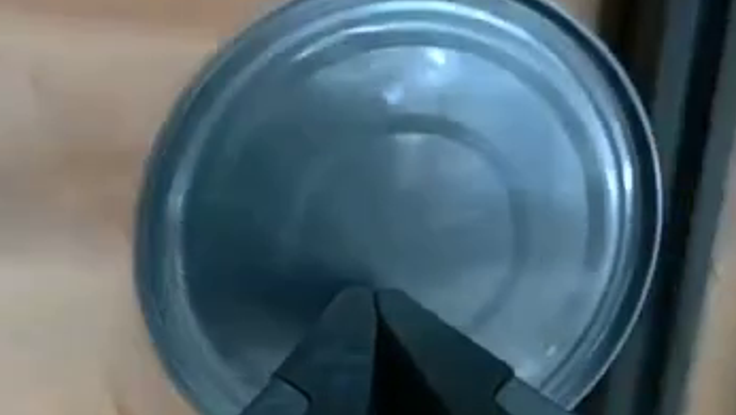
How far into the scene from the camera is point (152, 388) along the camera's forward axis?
0.14 metres

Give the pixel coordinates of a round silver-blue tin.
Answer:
(398, 188)

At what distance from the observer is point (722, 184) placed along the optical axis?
14.6 centimetres

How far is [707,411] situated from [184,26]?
153 mm

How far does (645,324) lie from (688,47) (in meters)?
0.06

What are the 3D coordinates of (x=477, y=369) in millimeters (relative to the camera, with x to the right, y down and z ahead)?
(12, 18, 79)

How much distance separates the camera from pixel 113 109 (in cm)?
12.5

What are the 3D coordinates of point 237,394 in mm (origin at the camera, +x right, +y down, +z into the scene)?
(-26, 36, 133)

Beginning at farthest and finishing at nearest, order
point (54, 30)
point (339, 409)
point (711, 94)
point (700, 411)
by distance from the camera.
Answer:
point (700, 411), point (711, 94), point (54, 30), point (339, 409)

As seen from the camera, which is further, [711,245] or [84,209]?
[711,245]

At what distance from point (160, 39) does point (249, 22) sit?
0.66 inches

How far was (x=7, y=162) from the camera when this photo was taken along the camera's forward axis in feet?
0.40

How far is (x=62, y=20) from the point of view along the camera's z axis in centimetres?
11.9

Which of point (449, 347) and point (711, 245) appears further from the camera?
point (711, 245)

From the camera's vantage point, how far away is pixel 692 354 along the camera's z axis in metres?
0.15

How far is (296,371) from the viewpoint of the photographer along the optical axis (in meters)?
0.08

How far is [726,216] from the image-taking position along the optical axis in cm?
16.4

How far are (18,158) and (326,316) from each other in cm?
7.0
